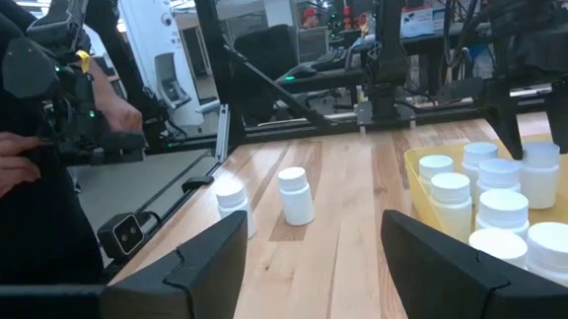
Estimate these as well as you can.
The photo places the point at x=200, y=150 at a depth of 0.87 m.
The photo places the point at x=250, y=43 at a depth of 1.85 m.
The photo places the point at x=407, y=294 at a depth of 0.09 m.
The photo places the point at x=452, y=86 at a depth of 0.34 m.
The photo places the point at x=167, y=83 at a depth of 3.70 m.
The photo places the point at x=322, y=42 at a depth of 2.83 m.
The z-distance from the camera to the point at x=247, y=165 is 0.67 m.
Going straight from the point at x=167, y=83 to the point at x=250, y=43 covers 2.20 m.
